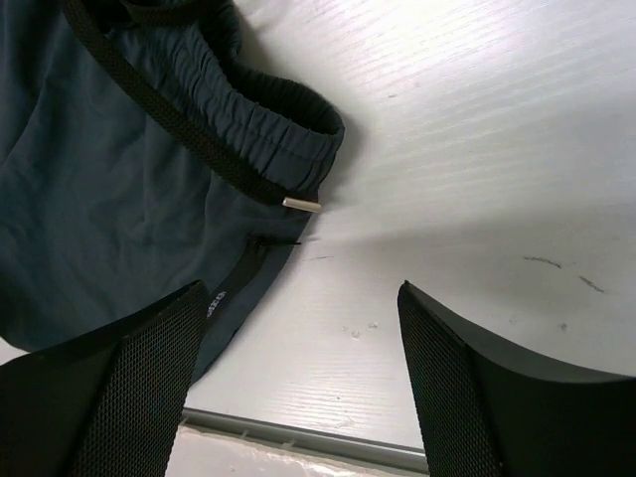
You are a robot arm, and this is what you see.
The camera is separated from pixel (173, 269) by 28.7 centimetres.
From where the picture was taken, pixel (584, 81) is about 13.8 centimetres away.
Between pixel (181, 26) and pixel (566, 370), the greater distance from the camera belongs to pixel (181, 26).
From the lens, pixel (30, 131) is about 28.0 centimetres away.
The photo places pixel (197, 116) at a depth of 18.1 centimetres.
Looking through the camera, pixel (190, 101) is about 18.3 centimetres away.
